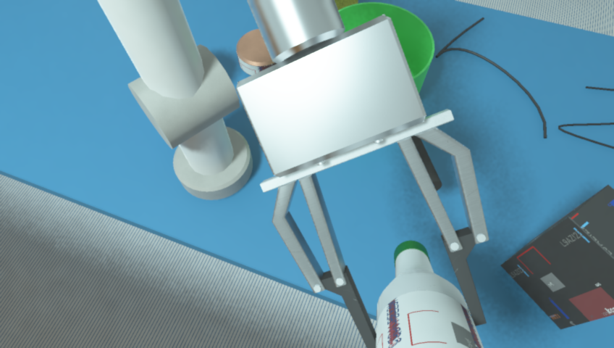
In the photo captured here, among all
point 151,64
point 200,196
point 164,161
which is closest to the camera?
point 151,64

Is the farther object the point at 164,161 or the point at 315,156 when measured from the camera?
the point at 164,161

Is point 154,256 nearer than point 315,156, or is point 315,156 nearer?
point 315,156

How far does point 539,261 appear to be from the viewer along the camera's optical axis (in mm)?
459

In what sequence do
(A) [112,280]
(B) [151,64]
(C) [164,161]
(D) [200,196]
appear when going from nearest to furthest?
(B) [151,64] < (D) [200,196] < (C) [164,161] < (A) [112,280]

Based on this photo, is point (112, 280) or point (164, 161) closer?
point (164, 161)

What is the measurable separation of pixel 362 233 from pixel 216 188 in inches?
8.18

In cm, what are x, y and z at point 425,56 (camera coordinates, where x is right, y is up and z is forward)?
(18.1, 17.9, 62.5)

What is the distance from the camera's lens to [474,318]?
243 mm

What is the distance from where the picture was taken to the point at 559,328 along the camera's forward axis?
494mm

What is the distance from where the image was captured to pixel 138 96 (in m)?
0.417

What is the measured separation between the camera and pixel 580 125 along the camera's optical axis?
0.630 meters

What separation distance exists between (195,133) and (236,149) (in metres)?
0.127

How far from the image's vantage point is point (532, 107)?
0.651m

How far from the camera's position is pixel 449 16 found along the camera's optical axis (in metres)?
0.753

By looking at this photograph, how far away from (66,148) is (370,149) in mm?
572

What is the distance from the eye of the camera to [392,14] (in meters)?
0.643

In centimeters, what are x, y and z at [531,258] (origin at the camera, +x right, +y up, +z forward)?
(25.7, -9.6, 46.8)

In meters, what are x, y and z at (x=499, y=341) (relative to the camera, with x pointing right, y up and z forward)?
(0.229, -0.199, 0.489)

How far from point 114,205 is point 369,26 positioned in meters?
0.500

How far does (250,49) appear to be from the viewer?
26.60 inches

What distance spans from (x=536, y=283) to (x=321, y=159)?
1.285 feet

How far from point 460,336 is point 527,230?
40.9 cm
